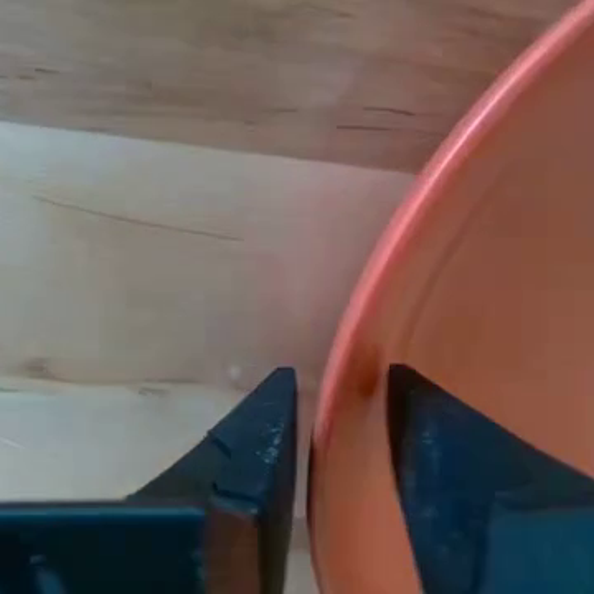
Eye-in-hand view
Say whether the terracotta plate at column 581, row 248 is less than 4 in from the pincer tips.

Yep.

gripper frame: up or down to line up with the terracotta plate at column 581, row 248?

Up.

